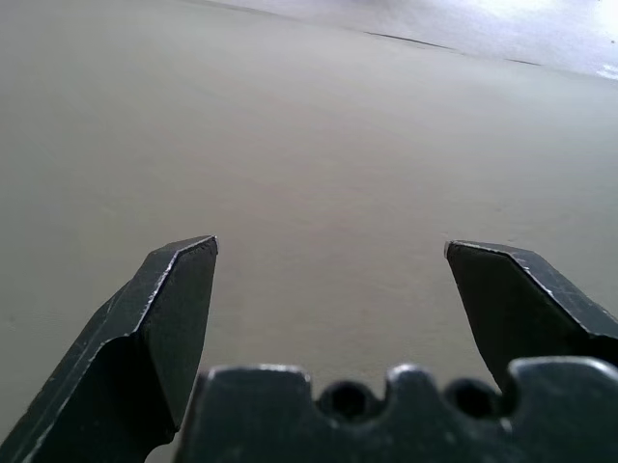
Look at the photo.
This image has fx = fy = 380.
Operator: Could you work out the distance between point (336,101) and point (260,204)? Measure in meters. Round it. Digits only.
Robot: 0.09
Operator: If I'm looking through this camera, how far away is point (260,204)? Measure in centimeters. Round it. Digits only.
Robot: 15
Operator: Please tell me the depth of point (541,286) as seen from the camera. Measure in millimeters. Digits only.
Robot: 67
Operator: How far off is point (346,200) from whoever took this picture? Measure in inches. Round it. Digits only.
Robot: 6
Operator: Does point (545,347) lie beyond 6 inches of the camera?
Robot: no
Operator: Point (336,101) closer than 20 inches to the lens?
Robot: yes
